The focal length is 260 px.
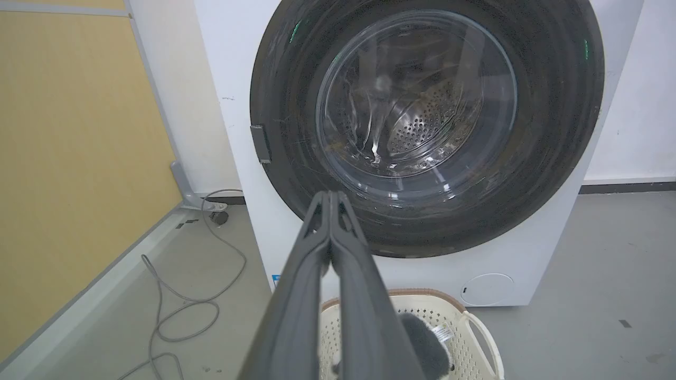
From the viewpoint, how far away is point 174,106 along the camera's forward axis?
0.976m

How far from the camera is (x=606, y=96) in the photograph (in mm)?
355

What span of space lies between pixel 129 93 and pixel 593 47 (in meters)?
1.138

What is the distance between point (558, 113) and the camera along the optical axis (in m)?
0.344

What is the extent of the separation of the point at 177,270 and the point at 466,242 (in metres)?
0.876

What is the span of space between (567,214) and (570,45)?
311mm

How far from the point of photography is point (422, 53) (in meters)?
0.375

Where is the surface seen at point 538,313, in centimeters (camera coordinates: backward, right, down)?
(-59.7, 48.9, 31.3)

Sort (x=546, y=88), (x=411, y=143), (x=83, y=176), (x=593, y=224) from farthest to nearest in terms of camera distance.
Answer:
1. (x=593, y=224)
2. (x=83, y=176)
3. (x=411, y=143)
4. (x=546, y=88)

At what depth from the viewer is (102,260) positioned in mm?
750

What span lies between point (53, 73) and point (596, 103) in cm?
110.2

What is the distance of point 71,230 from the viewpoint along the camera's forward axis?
2.177 feet

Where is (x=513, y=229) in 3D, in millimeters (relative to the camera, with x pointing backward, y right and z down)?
(-482, 338, 88)

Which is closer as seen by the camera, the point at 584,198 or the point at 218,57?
the point at 218,57

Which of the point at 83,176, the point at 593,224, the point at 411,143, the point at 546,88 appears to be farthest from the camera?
the point at 593,224

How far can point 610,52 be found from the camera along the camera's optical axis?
0.328 m

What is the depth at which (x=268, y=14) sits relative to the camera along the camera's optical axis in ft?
1.130

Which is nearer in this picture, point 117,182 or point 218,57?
point 218,57

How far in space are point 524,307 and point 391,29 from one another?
69.9 centimetres

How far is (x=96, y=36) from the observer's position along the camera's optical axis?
2.318ft

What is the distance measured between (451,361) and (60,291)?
941 millimetres

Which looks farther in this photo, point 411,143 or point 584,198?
point 584,198

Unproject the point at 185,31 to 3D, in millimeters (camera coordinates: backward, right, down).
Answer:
(-855, -510, -516)
